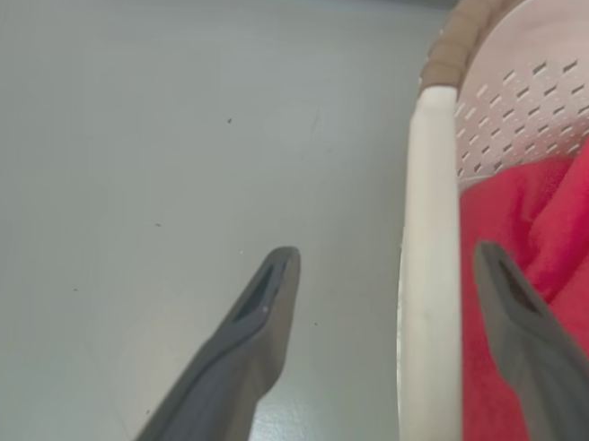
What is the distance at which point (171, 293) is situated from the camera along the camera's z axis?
0.757 feet

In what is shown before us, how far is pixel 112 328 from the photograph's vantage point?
0.753 ft

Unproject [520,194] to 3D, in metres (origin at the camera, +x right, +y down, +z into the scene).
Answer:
(0.102, -0.011, 0.184)

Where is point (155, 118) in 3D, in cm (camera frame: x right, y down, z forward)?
(-7.0, -5.3, 24.2)

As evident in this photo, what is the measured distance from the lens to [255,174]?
23.5 centimetres

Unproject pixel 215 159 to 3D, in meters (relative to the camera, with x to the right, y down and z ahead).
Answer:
(-0.039, -0.032, 0.239)

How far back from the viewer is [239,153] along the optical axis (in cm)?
23.6

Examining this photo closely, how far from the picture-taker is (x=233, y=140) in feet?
0.773

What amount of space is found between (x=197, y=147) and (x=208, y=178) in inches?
0.68

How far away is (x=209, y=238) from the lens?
0.236 meters

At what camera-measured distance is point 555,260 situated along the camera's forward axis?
0.519ft

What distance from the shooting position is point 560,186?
0.164 meters

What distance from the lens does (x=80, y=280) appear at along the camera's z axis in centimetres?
23.6
